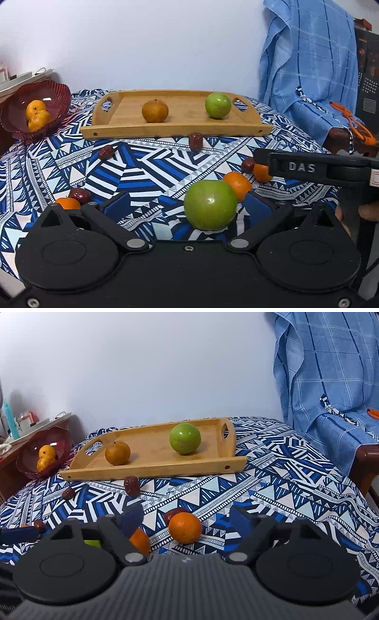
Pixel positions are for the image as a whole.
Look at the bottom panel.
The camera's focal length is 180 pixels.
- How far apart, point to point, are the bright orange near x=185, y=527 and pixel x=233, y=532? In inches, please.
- 2.3 in
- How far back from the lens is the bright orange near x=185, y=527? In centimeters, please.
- 17.5 cm
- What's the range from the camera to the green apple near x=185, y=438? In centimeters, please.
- 31.6 cm
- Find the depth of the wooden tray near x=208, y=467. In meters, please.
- 0.276 m
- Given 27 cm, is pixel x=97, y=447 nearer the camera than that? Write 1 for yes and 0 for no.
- 0
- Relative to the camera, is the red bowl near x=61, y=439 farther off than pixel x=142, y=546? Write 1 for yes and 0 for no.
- 1
